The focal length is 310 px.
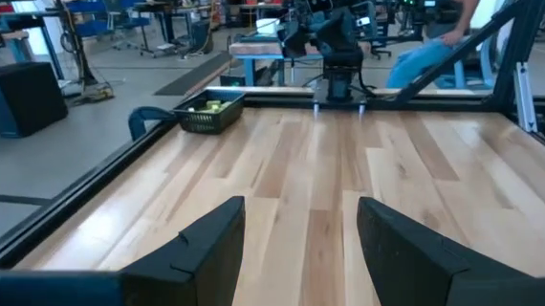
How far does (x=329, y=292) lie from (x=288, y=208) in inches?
5.44

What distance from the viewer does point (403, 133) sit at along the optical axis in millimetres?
618

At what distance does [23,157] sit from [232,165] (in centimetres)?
275.4

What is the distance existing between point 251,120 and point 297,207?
335 millimetres

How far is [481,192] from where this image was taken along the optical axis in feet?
1.409

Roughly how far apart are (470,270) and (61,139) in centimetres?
335.2

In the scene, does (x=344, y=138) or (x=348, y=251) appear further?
(x=344, y=138)

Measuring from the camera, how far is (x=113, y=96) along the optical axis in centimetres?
383.2

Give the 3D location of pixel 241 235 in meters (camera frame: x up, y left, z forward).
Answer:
(-0.025, 0.009, 0.095)

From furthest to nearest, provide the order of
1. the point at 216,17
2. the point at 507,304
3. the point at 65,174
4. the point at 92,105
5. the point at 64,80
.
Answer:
the point at 216,17
the point at 64,80
the point at 92,105
the point at 65,174
the point at 507,304

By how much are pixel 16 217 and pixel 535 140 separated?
94.12 inches

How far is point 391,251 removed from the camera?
0.268 ft

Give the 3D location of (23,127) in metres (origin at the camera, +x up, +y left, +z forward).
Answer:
(0.225, 2.219, 2.780)

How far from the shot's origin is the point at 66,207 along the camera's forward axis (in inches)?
16.59

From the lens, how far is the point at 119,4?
4341 mm

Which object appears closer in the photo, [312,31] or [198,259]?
[198,259]

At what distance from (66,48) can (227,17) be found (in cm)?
226.0

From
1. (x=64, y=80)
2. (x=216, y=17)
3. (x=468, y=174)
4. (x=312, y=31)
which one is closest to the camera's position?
(x=468, y=174)

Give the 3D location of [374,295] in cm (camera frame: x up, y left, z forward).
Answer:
(-13.8, -9.9, 29.6)

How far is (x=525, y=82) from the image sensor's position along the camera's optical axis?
0.634 meters

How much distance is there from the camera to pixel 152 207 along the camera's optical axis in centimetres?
43.6

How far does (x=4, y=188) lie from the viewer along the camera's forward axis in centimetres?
209.4

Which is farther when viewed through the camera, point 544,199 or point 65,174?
point 65,174
